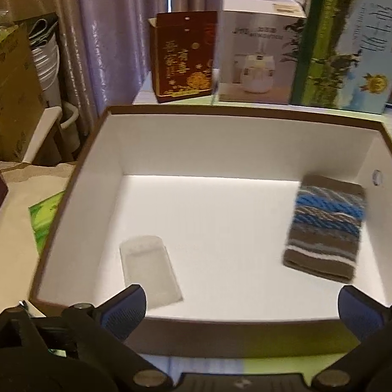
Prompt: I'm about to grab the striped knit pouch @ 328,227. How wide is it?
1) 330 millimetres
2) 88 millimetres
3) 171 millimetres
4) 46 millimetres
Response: 2

